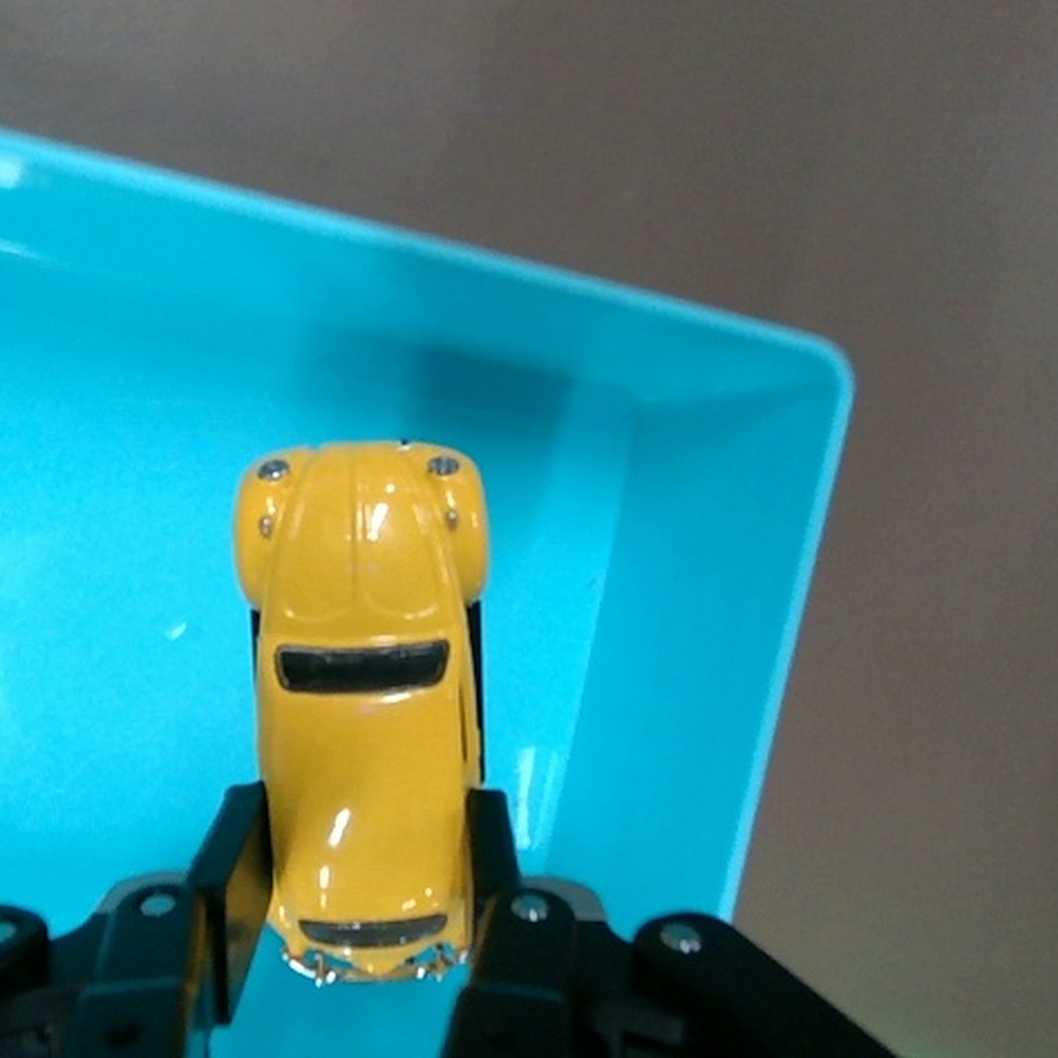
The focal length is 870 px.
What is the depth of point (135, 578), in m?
0.29
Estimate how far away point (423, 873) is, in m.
0.15
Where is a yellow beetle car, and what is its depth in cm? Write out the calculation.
Pixel: (363, 681)
Opposite edges: (355, 442), (387, 978)
Size in the image = √((387 − 355)² + (978 − 442)²) = 537 px
True size ≈ 9.5 cm
Distance from the camera = focal length × true size ÷ size in the image = 870 × 9.5 ÷ 537 = 15.4 cm
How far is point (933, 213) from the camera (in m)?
0.35
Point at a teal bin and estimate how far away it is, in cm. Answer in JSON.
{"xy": [757, 656], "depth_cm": 24.4}
